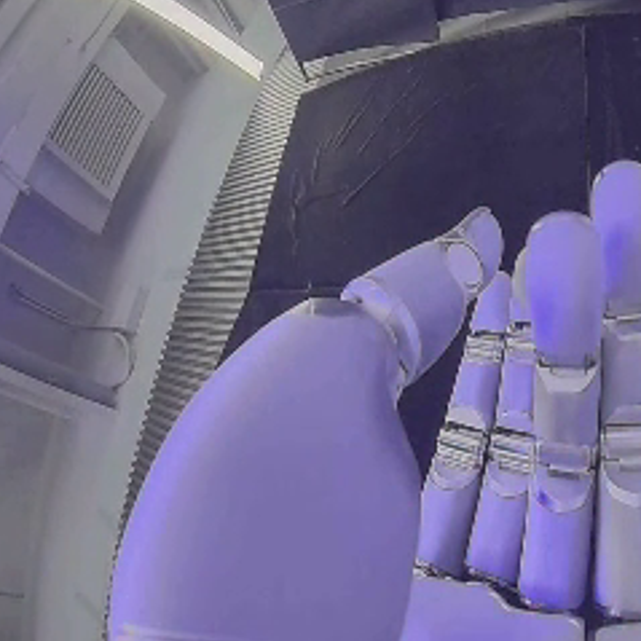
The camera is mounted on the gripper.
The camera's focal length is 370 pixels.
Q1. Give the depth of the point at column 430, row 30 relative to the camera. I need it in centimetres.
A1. Estimated at 110cm.

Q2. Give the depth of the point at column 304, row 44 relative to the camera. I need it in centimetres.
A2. Estimated at 130cm.

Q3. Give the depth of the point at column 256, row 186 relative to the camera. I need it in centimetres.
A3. Estimated at 140cm.

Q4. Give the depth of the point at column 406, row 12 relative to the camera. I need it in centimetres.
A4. Estimated at 107cm.

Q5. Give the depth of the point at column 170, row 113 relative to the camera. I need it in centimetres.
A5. Estimated at 209cm.

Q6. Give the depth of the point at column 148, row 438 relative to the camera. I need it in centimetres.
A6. Estimated at 134cm.

